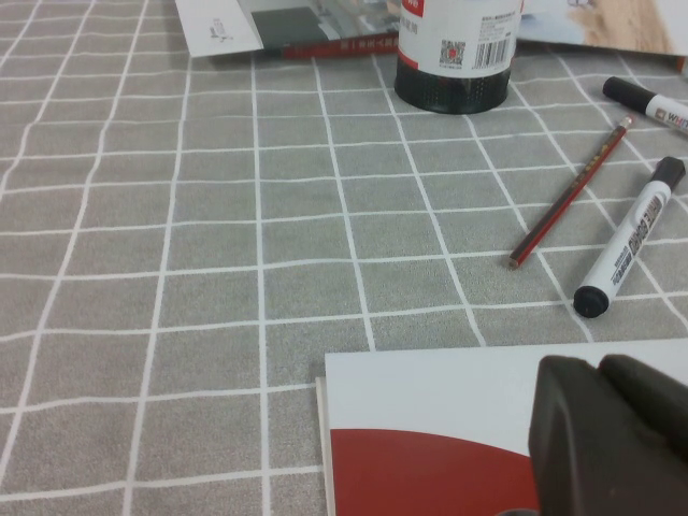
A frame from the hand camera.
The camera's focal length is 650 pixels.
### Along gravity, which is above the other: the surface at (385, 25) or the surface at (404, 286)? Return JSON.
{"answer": "surface at (385, 25)"}

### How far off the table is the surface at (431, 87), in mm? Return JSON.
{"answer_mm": 16}

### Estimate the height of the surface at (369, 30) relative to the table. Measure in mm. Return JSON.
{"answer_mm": 24}

